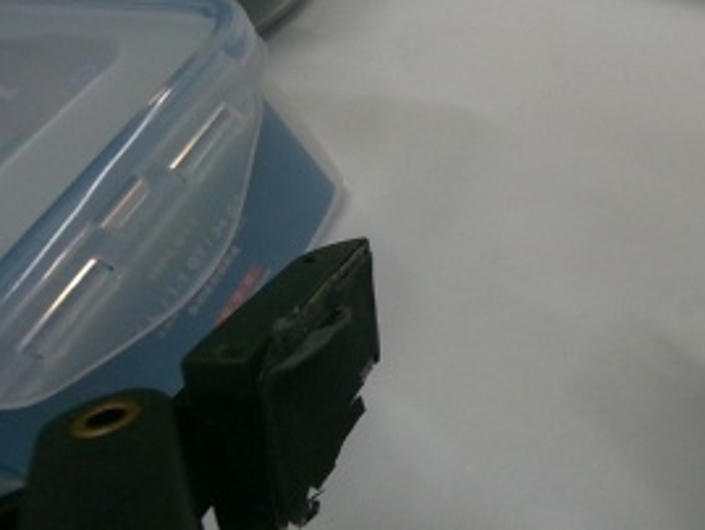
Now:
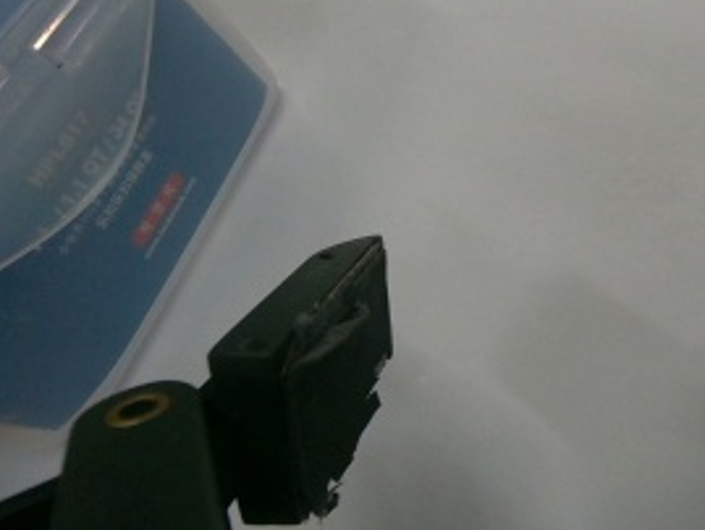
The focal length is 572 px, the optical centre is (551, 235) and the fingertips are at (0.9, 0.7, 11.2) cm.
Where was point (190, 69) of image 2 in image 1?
[278, 176]
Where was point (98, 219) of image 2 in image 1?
[191, 307]
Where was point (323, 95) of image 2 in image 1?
[384, 194]
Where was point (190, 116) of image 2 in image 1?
[273, 216]
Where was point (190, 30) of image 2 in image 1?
[282, 144]
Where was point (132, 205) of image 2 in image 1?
[218, 294]
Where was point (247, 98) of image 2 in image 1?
[318, 197]
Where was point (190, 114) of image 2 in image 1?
[273, 213]
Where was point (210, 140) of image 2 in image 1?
[285, 235]
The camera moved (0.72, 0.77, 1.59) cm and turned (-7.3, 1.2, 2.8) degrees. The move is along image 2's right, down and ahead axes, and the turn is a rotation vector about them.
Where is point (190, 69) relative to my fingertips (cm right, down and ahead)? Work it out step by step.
Same point in image 1: (278, 176)
Lens distortion: small
With the camera's turn undone = (278, 176) rotated by (7.3, -1.2, -2.8) degrees = (253, 114)
Parallax in x = 253 - 190 = 63 px
Pixels from centre = 253 - 551 = -298 px
Depth = (focal length * move right - pixels from centre * move ahead) / parallax = (572 * 0.72 - (-298) * 1.59) / 63 = (411.84 - (-473.82)) / 63 = 885.66 / 63 = 14.1 cm
Right of the camera = (x - centre x) * depth / focal length = (190 - 551) * 14.1 / 572 = -8.9 cm
Down from the camera = (y - centre y) * depth / focal length = (69 - 235) * 14.1 / 572 = -4.1 cm
Offset = (right, down, depth) - fingertips = (-8.9, -4.1, 14.1) - (0.9, 0.7, 11.2) = (-9.8, -4.8, 2.9) cm
Would the fingertips close on that exact spot? no
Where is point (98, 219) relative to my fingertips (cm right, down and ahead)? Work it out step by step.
Same point in image 1: (191, 307)
Lens distortion: small
With the camera's turn undone = (191, 307) rotated by (7.3, -1.2, -2.8) degrees = (180, 252)
Parallax in x = 180 - 98 = 82 px
Pixels from centre = 180 - 551 = -371 px
Depth = (focal length * move right - pixels from centre * move ahead) / parallax = (572 * 0.72 - (-371) * 1.59) / 82 = (411.84 - (-589.89)) / 82 = 1001.73 / 82 = 12.2 cm
Right of the camera: about -9.8 cm
Down from the camera: about -0.4 cm
Offset = (right, down, depth) - fingertips = (-9.8, -0.4, 12.2) - (0.9, 0.7, 11.2) = (-10.7, -1.1, 1.0) cm
Would the fingertips close on that exact spot? no
